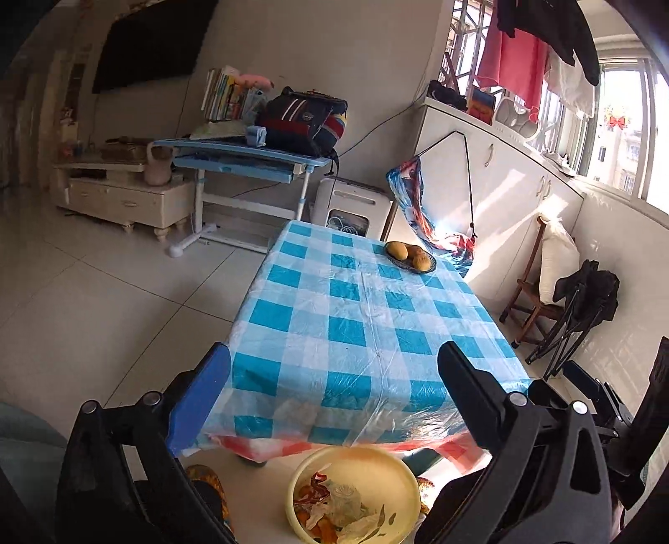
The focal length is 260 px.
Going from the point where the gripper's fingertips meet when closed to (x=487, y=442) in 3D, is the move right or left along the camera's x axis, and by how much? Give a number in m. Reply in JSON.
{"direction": "right", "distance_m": 0.051}

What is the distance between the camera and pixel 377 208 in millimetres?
1160

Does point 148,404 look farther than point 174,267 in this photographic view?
No

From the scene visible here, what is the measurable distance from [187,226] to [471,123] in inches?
64.79

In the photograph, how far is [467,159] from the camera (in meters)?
1.000

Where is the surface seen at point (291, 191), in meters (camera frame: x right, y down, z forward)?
(-0.223, -0.436, 1.344)

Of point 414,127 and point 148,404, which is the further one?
point 414,127

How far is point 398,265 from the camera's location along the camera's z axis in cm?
60.1

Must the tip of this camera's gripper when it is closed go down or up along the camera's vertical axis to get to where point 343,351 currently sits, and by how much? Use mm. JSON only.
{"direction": "down", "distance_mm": 68}

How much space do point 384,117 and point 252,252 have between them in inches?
39.85

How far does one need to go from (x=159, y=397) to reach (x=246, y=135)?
0.970 metres

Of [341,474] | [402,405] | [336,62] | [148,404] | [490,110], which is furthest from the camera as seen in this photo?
[490,110]

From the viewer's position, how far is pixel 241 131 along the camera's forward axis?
3.058 ft

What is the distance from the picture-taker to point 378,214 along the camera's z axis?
46.19 inches

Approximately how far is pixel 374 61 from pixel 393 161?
585 millimetres

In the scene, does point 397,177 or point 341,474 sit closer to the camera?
point 341,474

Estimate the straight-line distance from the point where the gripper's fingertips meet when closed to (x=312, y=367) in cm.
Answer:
17.4

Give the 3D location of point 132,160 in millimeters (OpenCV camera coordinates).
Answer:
(-1114, -617, 1012)

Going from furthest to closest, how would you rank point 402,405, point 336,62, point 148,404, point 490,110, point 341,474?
point 490,110 → point 336,62 → point 341,474 → point 402,405 → point 148,404

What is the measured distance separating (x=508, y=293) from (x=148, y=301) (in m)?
1.866

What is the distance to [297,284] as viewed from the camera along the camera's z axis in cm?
43.4

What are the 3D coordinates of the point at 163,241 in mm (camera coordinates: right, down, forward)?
(-940, -166, 1201)

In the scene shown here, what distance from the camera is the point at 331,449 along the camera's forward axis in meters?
0.341

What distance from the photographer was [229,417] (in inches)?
11.36

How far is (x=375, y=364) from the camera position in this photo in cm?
31.2

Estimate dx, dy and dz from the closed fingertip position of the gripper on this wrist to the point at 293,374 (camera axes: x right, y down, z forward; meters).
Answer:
(-0.044, 0.080, 0.140)

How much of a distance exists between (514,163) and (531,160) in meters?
0.116
